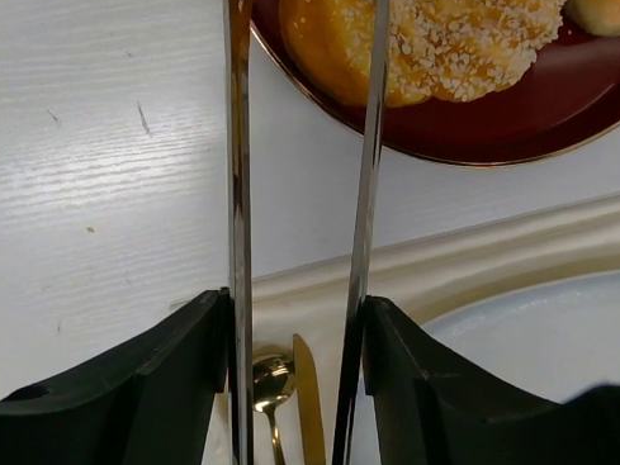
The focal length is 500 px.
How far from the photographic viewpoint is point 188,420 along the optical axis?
0.110m

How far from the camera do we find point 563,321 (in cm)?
31.9

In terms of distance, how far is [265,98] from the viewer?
27.9 cm

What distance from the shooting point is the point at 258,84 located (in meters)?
0.277

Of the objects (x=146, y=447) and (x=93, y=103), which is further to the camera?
(x=93, y=103)

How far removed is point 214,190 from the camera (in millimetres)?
285

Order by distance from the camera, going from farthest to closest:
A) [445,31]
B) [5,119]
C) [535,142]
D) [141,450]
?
1. [535,142]
2. [5,119]
3. [445,31]
4. [141,450]

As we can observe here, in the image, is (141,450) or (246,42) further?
(246,42)

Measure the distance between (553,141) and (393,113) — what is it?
9.6 cm

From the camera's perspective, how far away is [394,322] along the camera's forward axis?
0.116 meters

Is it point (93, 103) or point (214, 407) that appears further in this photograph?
point (214, 407)

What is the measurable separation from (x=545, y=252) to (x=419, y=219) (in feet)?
0.277

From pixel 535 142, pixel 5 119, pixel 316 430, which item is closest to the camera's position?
pixel 5 119

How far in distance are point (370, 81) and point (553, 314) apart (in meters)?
0.207

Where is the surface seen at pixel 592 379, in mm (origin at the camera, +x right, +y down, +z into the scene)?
(192, 100, 331)

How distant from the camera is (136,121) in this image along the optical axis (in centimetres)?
27.2

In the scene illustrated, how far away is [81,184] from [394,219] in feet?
0.591

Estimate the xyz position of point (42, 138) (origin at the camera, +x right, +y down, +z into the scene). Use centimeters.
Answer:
(-14.3, -5.0, 26.8)

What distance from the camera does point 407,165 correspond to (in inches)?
11.68

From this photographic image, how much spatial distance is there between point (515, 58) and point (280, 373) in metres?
0.204

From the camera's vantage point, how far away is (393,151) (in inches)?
11.54

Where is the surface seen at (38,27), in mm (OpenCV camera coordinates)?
(-139, -105, 257)

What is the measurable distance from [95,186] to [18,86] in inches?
2.47
